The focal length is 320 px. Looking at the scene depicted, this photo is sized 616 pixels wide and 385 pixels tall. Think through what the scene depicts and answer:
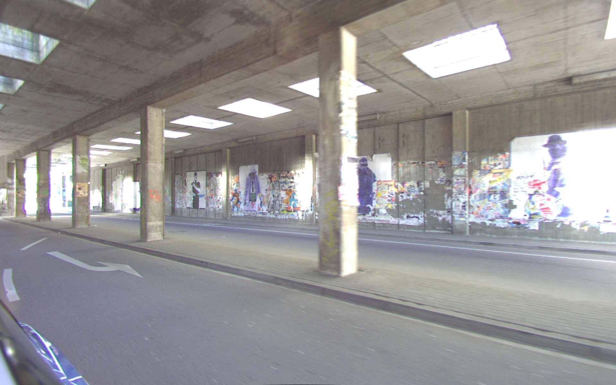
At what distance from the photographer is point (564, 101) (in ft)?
32.7

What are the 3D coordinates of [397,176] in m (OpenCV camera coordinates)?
(3.95, -0.59, 13.48)

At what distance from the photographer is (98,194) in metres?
36.3

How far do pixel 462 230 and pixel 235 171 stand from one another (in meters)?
13.6

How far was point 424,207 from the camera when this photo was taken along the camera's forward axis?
501 inches

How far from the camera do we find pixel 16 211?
23.5 meters

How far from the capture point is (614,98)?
30.2ft

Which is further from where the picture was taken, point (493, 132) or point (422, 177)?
point (422, 177)

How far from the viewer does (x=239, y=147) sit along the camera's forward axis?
19.8 metres

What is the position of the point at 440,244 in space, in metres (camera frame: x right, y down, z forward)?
(4.44, 1.68, 10.37)

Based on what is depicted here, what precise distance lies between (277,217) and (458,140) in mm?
10008

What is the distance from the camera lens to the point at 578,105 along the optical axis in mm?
9739

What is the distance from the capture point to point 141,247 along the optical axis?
29.3ft

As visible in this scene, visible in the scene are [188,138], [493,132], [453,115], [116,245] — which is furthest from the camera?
[188,138]

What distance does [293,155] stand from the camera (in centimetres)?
1712

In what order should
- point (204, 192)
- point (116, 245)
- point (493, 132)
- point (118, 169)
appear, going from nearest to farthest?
point (116, 245) < point (493, 132) < point (204, 192) < point (118, 169)

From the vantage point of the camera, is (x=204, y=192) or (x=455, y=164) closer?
(x=455, y=164)

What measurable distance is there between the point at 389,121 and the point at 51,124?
50.2 feet

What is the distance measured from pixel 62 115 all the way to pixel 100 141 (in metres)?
6.29

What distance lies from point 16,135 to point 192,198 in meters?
10.3

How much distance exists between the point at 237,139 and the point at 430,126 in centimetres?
1128

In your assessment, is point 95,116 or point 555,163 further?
point 95,116

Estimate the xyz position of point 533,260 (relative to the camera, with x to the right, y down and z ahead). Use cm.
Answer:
(542, 159, 753)
